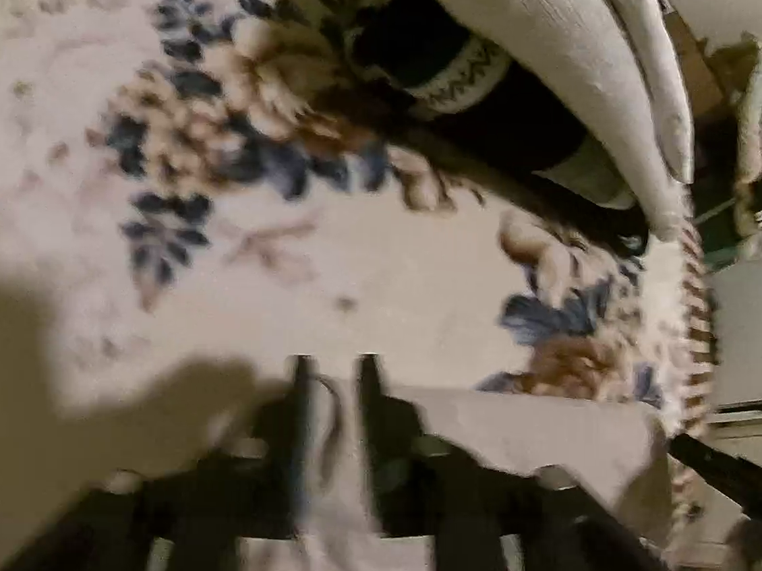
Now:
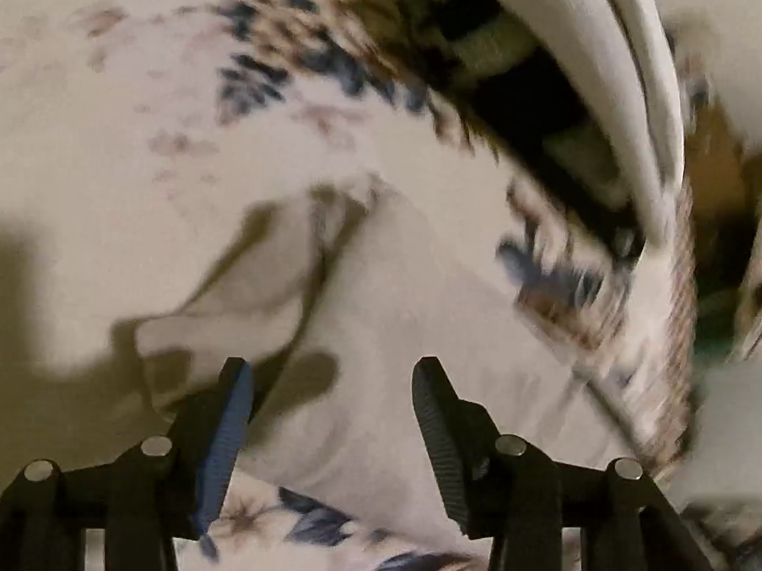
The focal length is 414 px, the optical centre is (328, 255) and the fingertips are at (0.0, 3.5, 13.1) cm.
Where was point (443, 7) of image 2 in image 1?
[377, 15]
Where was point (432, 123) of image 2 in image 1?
[398, 191]
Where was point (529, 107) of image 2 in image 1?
[512, 136]
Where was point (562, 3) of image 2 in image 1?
[544, 11]
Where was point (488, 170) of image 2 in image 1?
[474, 220]
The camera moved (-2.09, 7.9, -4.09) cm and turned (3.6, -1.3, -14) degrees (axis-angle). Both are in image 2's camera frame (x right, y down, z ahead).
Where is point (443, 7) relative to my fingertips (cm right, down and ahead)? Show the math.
Same point in image 1: (377, 15)
Lens distortion: too large to triangulate
Depth ≈ 24.0 cm
Right of the camera ≈ 7.9 cm
Down from the camera ≈ -17.1 cm
From the fingertips = (right, down, depth) − fingertips = (7.9, -17.1, 24.0) − (0.0, 3.5, 13.1) = (7.9, -20.6, 10.9) cm
Between the fingers? no
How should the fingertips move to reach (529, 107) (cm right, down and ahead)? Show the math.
Same point in image 1: (512, 136)
Lens distortion: too large to triangulate
Depth ≈ 25.4 cm
Right of the camera ≈ 14.2 cm
Down from the camera ≈ -10.5 cm
From the fingertips = (right, down, depth) − fingertips = (14.2, -10.5, 25.4) − (0.0, 3.5, 13.1) = (14.2, -14.0, 12.3) cm
Between the fingers? no
